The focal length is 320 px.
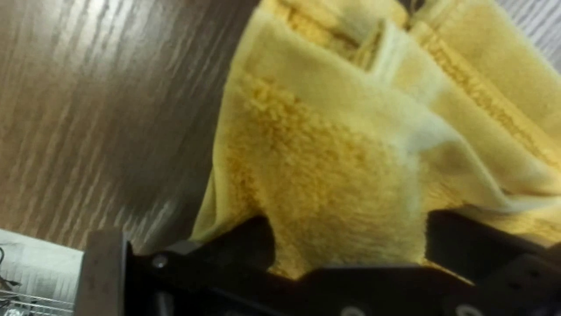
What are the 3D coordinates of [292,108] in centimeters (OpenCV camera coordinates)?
(0.4, -1.7, 10.6)

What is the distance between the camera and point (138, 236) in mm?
130

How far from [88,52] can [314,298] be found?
9.3 cm

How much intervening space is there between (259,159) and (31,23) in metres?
0.077

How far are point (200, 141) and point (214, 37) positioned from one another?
35mm

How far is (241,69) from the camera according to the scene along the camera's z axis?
3.97 inches

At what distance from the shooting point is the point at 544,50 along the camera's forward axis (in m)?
0.107

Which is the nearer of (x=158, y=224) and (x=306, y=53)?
(x=306, y=53)

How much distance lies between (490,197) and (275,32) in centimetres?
9.9

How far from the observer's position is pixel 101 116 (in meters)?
0.104

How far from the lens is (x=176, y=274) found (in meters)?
0.086

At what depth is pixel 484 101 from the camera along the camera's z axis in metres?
0.110

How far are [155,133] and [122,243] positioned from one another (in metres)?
0.036

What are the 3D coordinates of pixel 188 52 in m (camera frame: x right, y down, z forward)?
(-0.028, -0.032, 0.097)

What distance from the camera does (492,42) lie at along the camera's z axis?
102 mm

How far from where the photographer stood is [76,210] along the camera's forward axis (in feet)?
0.395

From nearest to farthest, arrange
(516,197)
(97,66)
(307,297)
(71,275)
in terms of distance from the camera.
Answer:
(307,297)
(97,66)
(516,197)
(71,275)

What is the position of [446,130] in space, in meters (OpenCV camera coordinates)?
(0.058, -0.010, 0.112)

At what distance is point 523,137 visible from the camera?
0.114m

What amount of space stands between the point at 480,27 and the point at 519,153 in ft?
0.156

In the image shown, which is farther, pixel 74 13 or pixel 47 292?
pixel 47 292

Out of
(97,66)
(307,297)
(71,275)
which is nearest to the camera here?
(307,297)

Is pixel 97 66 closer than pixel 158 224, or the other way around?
pixel 97 66
